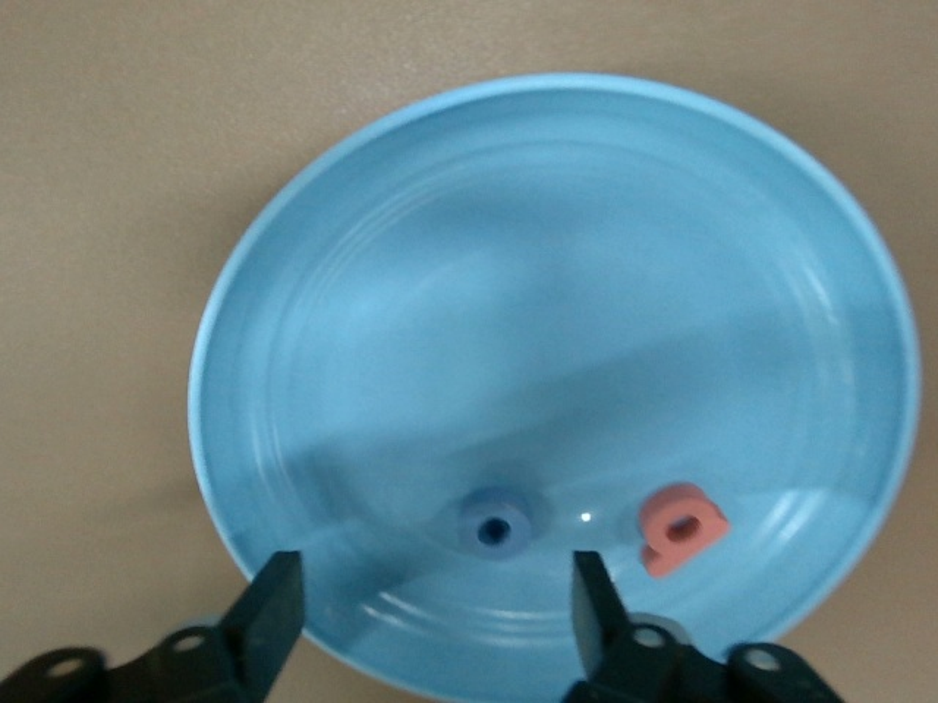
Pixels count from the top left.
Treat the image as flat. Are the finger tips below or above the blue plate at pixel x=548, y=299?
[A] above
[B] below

B

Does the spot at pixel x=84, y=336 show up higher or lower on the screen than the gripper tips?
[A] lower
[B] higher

B

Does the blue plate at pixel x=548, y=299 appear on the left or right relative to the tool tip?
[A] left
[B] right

B

